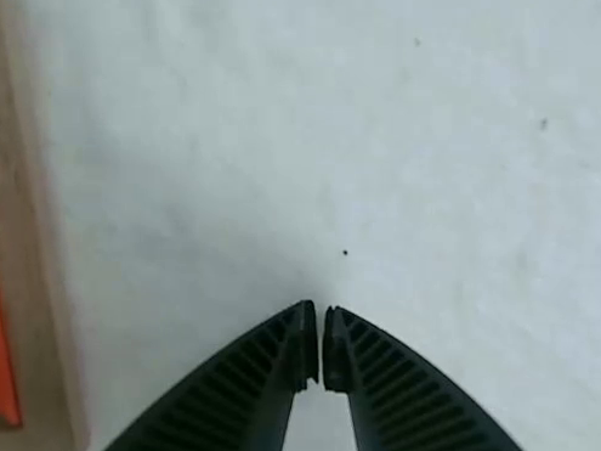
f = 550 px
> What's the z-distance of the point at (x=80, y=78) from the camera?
12 cm.
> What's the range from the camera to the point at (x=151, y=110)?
12 cm.
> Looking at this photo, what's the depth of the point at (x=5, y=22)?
11 cm.
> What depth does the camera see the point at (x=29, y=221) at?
11 cm.
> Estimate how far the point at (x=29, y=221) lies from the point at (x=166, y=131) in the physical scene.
3 cm.
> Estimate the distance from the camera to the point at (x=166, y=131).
12 cm.
